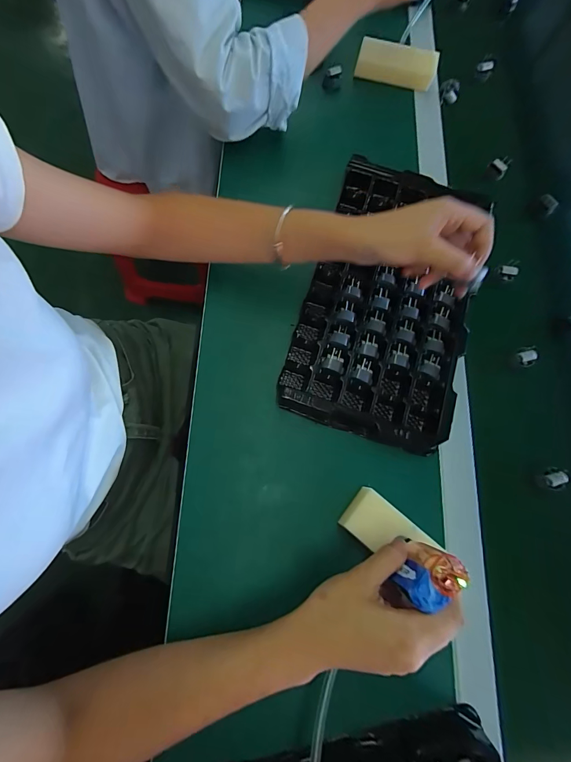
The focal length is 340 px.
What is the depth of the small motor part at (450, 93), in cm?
54.2
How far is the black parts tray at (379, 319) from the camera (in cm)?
43.9
